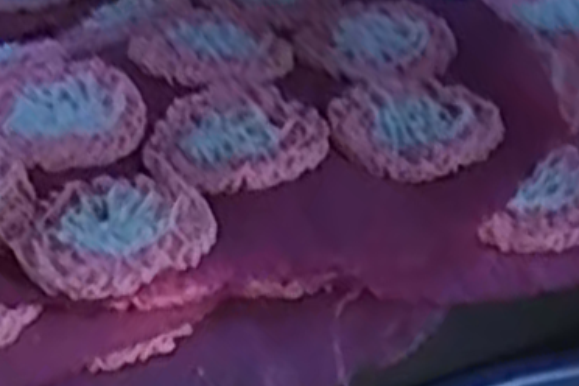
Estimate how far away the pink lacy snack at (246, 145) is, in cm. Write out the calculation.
Opposite edges: (143, 151), (329, 131)
Real size ≈ 8.3 cm
Apparent size = sqrt((329 - 143)^2 + (151 - 131)^2) = 187 px
Focal length ≈ 1190 px
Distance from the camera = focal length * real size / apparent size = 1190 * 8.3 / 187 = 52.8 cm
